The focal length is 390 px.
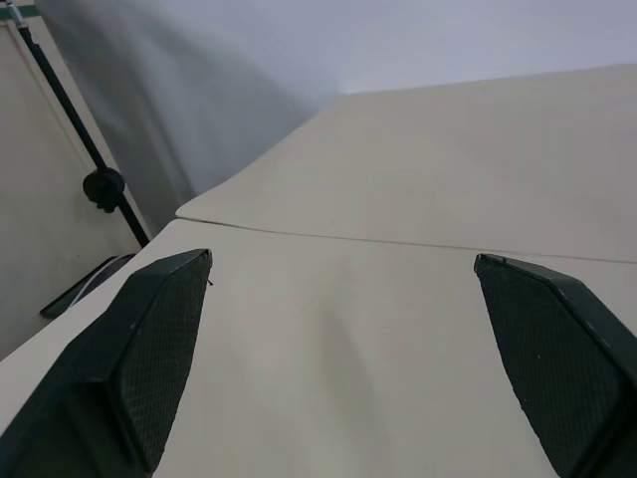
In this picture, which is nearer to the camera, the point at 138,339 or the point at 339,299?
the point at 138,339

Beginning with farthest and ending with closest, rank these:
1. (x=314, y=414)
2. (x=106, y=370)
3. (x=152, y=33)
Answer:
1. (x=152, y=33)
2. (x=314, y=414)
3. (x=106, y=370)

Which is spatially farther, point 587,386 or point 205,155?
point 205,155

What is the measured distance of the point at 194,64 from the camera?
793 mm

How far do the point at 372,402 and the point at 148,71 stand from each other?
86.5 cm

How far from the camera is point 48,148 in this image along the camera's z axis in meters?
0.750

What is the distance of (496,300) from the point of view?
0.094 meters

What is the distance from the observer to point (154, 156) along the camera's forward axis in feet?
2.904

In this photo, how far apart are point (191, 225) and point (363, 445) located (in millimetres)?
271

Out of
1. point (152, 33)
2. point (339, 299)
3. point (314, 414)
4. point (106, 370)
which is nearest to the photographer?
point (106, 370)

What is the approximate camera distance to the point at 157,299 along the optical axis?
0.227ft

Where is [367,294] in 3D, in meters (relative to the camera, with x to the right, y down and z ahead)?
(0.028, 0.031, 0.225)

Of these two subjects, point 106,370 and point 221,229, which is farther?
point 221,229

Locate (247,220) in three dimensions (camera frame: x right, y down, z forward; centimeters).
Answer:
(-6.3, -1.8, 34.7)

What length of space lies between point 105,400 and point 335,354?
14.5 cm

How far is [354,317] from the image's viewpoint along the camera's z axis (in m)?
0.211

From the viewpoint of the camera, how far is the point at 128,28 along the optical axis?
79.2cm

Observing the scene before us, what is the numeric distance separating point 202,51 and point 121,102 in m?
0.224

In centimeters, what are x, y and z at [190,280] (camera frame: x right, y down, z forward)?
(-2.9, 0.9, 8.8)

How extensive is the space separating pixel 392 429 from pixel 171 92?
845 millimetres

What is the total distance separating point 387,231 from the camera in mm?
284

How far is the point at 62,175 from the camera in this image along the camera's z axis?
76.7 cm
